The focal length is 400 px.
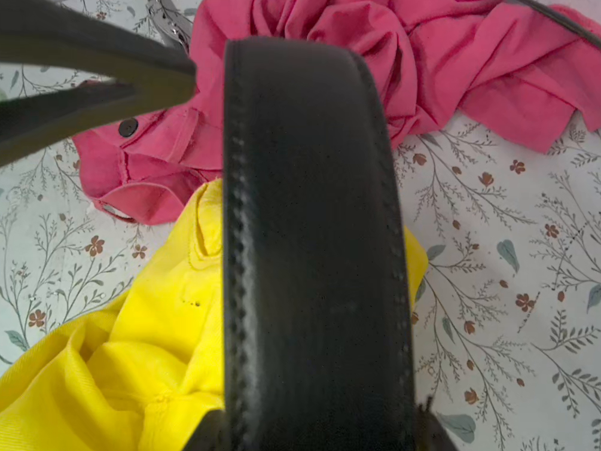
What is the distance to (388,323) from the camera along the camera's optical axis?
2.98 inches

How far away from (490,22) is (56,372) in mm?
494

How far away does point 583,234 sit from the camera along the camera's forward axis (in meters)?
0.404

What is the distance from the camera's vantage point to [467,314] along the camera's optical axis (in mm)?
380

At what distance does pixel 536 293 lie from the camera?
1.258 feet

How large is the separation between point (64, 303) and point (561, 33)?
59.0 centimetres

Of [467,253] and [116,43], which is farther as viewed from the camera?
[467,253]

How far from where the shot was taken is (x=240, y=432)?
70mm

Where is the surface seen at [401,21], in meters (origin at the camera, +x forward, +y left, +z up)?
(0.467, -0.122, 0.228)

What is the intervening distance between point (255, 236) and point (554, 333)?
1.298 ft

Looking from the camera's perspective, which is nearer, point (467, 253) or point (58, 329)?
point (58, 329)

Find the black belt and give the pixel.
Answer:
(305, 229)

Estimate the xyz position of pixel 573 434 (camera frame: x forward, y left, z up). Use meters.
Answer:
(0.338, -0.234, -0.166)

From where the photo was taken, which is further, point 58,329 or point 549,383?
point 549,383

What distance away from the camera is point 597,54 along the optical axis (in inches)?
17.41

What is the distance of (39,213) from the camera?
1.440 ft

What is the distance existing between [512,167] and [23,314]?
0.522m

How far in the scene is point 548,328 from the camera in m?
0.371
